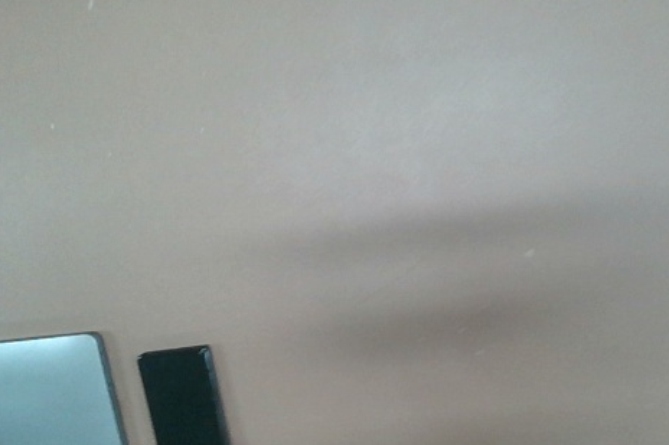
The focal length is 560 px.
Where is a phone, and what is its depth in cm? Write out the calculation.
Pixel: (189, 424)
Opposite edges: (154, 433), (225, 417)
Size in the image = √((225 − 154)² + (433 − 417)²) = 73 px
Real size ≈ 7.5 cm
Distance = focal length × real size / size in the image = 560 × 7.5 / 73 = 57.5 cm
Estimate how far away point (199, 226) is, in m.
0.506
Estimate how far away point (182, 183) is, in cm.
49.9
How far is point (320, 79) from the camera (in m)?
0.471
